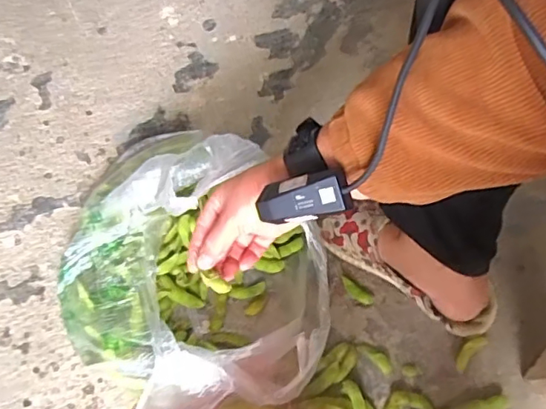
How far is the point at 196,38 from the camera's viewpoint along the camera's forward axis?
779 millimetres

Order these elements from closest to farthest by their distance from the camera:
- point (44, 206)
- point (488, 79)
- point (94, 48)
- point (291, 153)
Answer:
1. point (488, 79)
2. point (291, 153)
3. point (44, 206)
4. point (94, 48)

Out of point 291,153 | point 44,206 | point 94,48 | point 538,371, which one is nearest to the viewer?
point 291,153

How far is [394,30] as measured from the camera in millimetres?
781

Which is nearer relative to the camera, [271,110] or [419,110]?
[419,110]

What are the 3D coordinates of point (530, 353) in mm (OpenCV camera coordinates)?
(290, 165, 608)

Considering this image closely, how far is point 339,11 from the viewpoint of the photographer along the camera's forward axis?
805 mm

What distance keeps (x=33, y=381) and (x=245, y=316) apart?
230 millimetres

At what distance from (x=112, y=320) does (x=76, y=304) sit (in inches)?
2.15

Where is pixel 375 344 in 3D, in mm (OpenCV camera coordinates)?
(115, 154, 609)

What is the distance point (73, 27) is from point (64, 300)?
1.385 ft

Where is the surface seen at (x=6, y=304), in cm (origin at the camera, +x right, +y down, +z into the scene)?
(-29.8, 10.9, 63.4)

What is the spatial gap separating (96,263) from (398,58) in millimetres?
403

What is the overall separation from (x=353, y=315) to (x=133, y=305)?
241 mm

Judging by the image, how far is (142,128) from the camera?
71.5cm

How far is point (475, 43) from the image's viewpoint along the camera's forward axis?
314 mm

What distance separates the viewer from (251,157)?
48.1 cm

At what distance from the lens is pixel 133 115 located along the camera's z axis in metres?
0.725

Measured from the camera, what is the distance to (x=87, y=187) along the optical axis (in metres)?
0.686

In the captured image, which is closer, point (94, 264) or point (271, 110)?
point (94, 264)

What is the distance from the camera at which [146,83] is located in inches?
29.30

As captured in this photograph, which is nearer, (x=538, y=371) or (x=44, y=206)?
(x=538, y=371)

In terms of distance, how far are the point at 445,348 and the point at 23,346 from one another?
1.518 ft
